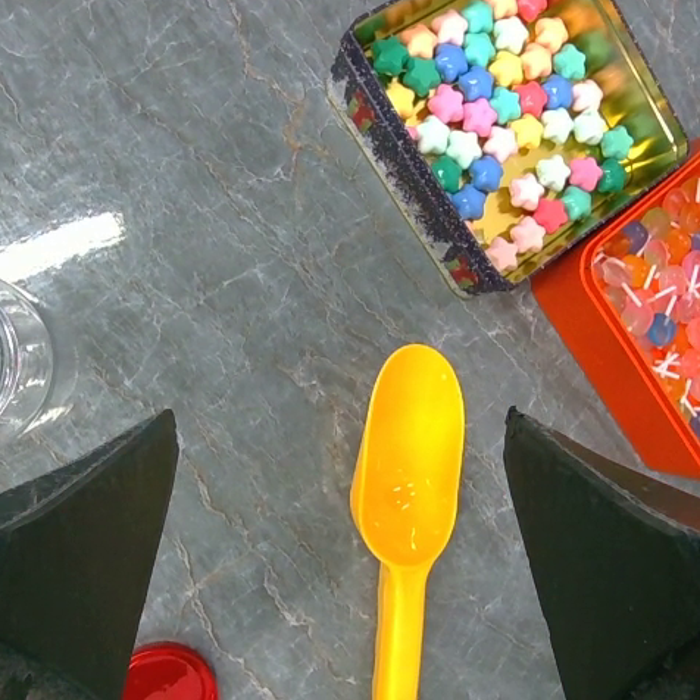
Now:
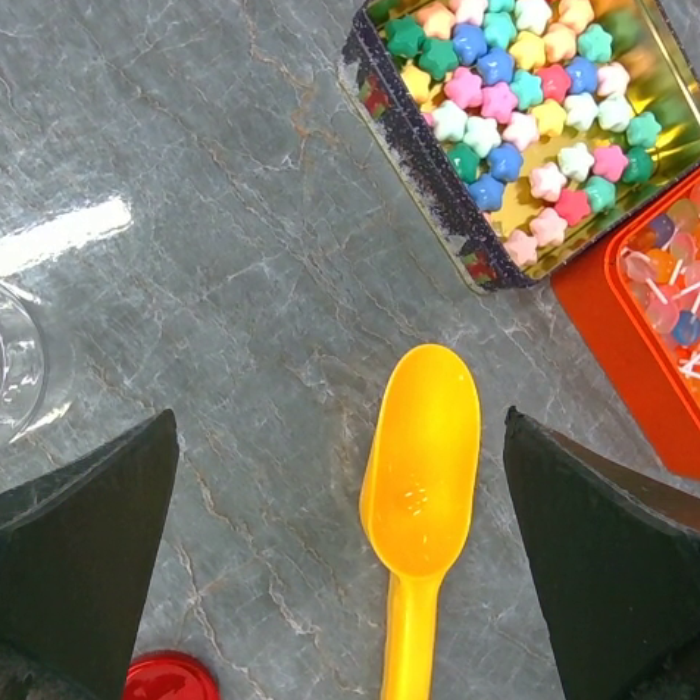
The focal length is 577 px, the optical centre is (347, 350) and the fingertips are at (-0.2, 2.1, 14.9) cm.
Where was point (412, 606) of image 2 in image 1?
[401, 596]
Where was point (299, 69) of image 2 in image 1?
[290, 87]
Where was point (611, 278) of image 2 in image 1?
[586, 282]
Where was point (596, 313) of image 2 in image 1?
[574, 316]
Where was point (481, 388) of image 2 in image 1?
[465, 387]
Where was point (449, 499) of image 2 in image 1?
[436, 493]
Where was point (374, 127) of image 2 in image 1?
[361, 140]
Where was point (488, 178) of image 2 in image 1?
[471, 188]
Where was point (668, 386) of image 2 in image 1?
[643, 384]
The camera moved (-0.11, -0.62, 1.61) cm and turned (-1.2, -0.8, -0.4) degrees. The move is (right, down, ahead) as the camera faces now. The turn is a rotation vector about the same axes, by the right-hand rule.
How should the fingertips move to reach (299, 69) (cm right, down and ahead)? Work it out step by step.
Match in image 1: (290, 87)
Lens distortion: small
Without the rotation = (290, 87) rotated by (1.2, 0.8, 0.4) degrees = (299, 72)
Parallax in y = 72 - 69 = 3 px, too small to triangulate
Estimated depth ~ 32.9 cm
Right of the camera = (x - centre x) * depth / focal length = (299 - 347) * 32.9 / 577 = -2.7 cm
Down from the camera = (y - centre y) * depth / focal length = (69 - 350) * 32.9 / 577 = -16.0 cm
From the fingertips = (right, down, depth) - fingertips = (-2.7, -16.0, 32.9) - (-0.2, 2.1, 14.9) = (-2.5, -18.1, 18.0) cm
Would the fingertips close on that exact spot? no
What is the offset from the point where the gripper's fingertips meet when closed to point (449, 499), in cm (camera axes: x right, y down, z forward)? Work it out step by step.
Match in image 1: (436, 493)
Lens distortion: small
Without the rotation = (436, 493) rotated by (1.2, 0.8, 0.4) degrees = (443, 481)
Parallax in y = 481 - 499 = -18 px
Pixels from centre = 481 - 350 = 131 px
Depth = (focal length * move down - pixels from centre * move ahead) / parallax = (577 * (-0.62) - 131 * 1.61) / (-18) = (-357.74 - 210.91) / (-18) = -568.65 / (-18) = 31.6 cm
Right of the camera = (x - centre x) * depth / focal length = (449 - 347) * 31.6 / 577 = 5.6 cm
Down from the camera = (y - centre y) * depth / focal length = (499 - 350) * 31.6 / 577 = 8.2 cm
From the fingertips = (right, down, depth) - fingertips = (5.6, 8.2, 31.6) - (-0.2, 2.1, 14.9) = (5.8, 6.1, 16.7) cm
Would the fingertips close on that exact spot? no
